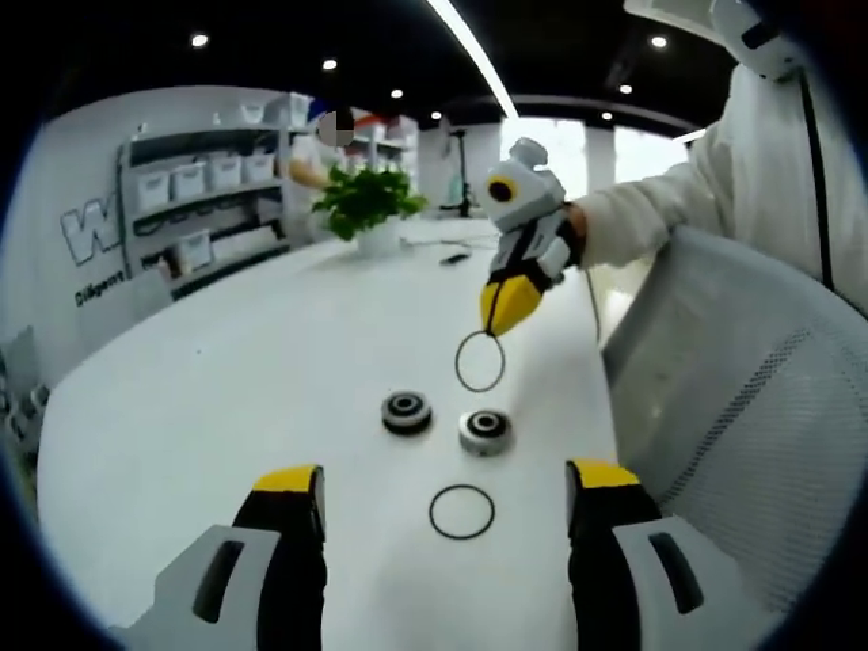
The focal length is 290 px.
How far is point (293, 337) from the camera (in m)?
0.402
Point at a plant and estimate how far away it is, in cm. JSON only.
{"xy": [362, 200], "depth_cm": 75.2}
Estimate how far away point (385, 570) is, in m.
0.127
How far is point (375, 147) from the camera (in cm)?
303.1
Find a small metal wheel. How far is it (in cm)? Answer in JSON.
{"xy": [404, 407], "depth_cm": 23.3}
